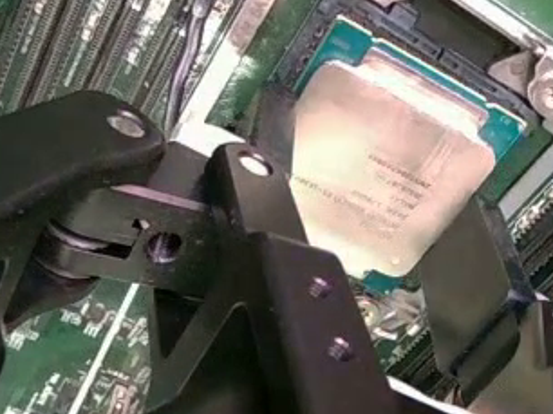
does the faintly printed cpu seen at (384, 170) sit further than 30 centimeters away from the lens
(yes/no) No
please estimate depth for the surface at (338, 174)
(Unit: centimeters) About 14.7 centimeters
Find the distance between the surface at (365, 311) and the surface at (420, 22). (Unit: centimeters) About 7.2 centimeters
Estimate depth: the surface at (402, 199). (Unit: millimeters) About 148 millimeters
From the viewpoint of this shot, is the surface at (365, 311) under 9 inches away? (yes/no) Yes
